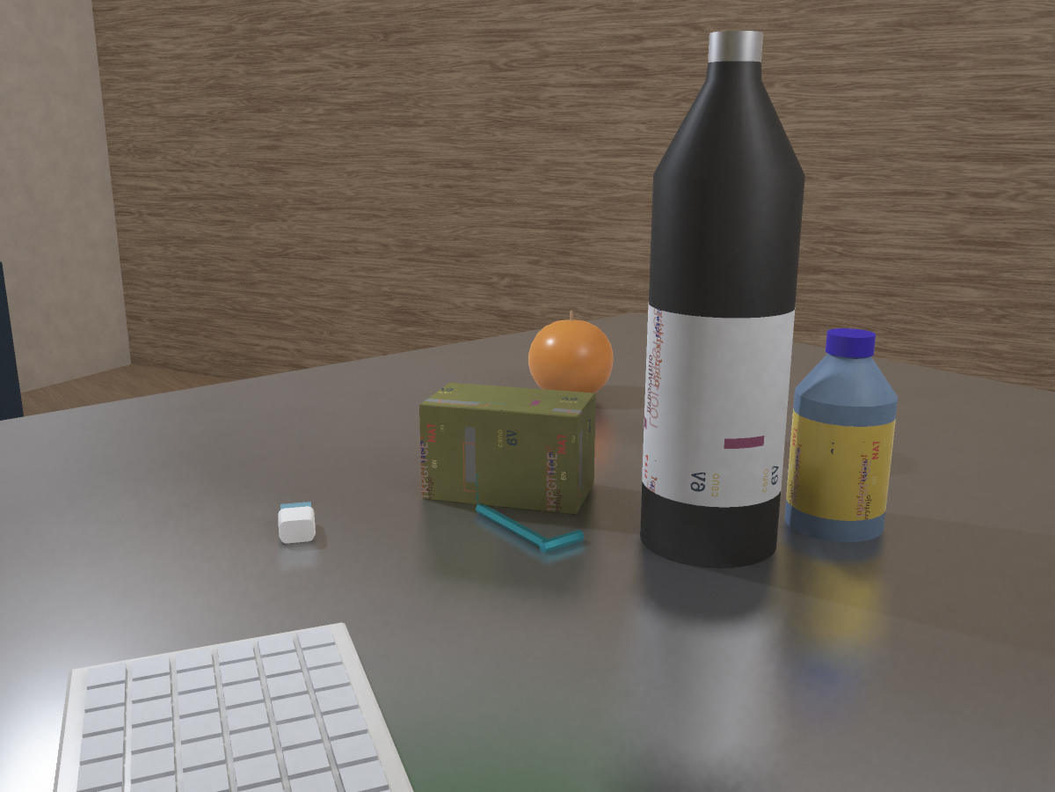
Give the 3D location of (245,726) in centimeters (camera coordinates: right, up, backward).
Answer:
(-11.8, -13.8, -40.6)

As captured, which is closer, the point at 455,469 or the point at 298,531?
the point at 298,531

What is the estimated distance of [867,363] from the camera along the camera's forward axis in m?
0.62

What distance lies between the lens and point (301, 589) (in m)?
0.56

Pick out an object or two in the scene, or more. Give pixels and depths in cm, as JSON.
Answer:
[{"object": "plug", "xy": [296, 523], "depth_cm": 62.1}, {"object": "box", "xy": [508, 447], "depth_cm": 67.2}]

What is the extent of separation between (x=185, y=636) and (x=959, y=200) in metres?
2.77

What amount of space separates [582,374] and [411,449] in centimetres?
19.7

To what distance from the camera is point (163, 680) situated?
0.44 meters

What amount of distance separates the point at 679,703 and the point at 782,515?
0.829ft

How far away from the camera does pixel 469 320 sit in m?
3.62

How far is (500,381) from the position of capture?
3.367ft

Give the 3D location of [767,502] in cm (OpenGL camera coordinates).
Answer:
(14.7, -6.5, -59.2)

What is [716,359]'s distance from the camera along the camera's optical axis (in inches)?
21.95

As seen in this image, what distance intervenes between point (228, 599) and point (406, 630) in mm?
111

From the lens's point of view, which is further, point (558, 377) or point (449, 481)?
point (558, 377)

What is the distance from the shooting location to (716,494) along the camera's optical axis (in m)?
0.58

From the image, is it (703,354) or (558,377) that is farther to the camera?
(558,377)

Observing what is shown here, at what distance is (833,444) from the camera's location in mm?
615
